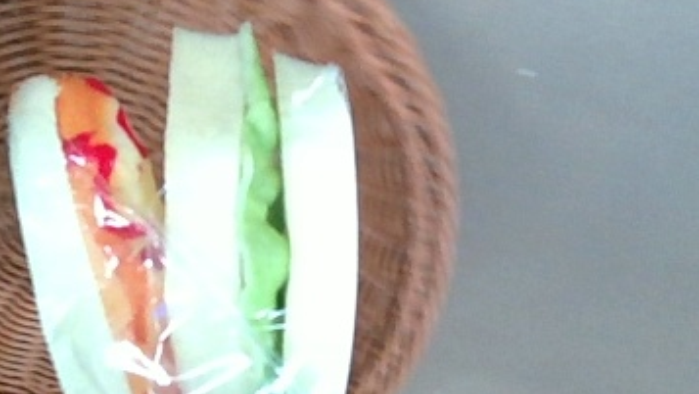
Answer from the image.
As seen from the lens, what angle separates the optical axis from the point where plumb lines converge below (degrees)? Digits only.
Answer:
25
